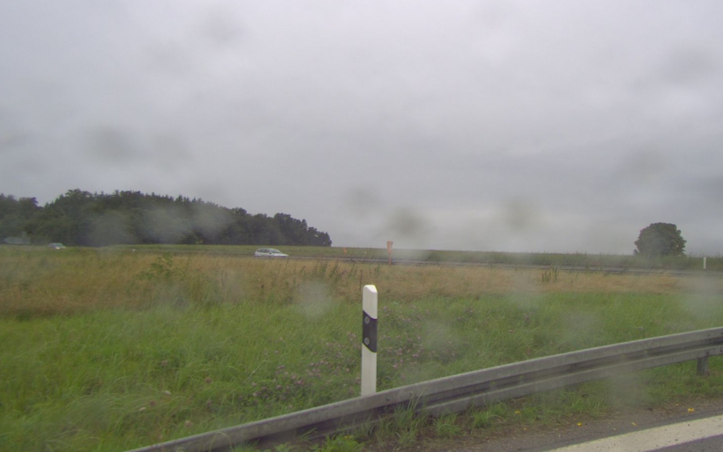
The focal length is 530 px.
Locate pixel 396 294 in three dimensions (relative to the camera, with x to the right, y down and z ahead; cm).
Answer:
(80, 152, 1217)

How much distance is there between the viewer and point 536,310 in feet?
30.6

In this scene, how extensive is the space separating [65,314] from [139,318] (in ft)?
6.09

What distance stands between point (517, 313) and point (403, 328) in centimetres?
241

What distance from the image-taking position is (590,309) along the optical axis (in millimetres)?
9265

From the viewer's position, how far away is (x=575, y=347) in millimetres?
6453

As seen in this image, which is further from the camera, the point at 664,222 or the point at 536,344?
the point at 664,222

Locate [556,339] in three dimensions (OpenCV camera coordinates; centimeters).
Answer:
(274, 153, 733)

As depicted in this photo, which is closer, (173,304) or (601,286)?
(173,304)

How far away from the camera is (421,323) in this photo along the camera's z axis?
7340 millimetres

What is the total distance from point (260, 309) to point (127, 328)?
3296mm

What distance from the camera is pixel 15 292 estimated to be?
10.1 metres

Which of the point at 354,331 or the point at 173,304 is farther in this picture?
the point at 173,304

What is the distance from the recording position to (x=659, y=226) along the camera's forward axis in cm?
7458

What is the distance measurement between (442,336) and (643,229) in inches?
3168

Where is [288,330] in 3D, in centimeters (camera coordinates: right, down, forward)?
(-101, 139, 730)

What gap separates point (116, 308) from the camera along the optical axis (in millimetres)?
8502

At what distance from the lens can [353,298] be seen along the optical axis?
11259 millimetres

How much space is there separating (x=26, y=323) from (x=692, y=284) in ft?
55.9

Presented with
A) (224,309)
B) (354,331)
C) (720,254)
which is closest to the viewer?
(354,331)

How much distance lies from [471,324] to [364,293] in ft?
13.2

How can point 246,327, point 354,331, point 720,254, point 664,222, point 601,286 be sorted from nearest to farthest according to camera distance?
point 354,331 < point 246,327 < point 601,286 < point 720,254 < point 664,222

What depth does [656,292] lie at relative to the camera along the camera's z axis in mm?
13332
